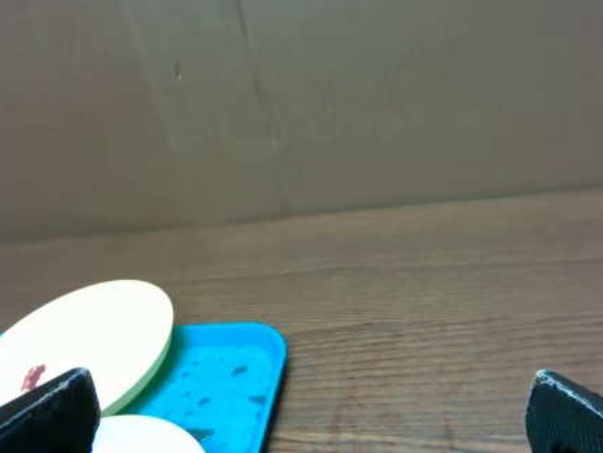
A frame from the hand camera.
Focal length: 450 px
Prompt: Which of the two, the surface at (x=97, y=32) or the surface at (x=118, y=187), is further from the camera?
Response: the surface at (x=118, y=187)

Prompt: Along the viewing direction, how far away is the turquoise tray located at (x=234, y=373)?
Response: around 37.3 centimeters

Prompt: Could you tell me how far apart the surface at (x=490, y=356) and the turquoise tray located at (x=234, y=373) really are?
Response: around 20.4 centimeters

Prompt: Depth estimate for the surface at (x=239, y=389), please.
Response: around 35.5 centimeters

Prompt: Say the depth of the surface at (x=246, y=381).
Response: around 36.2 centimeters

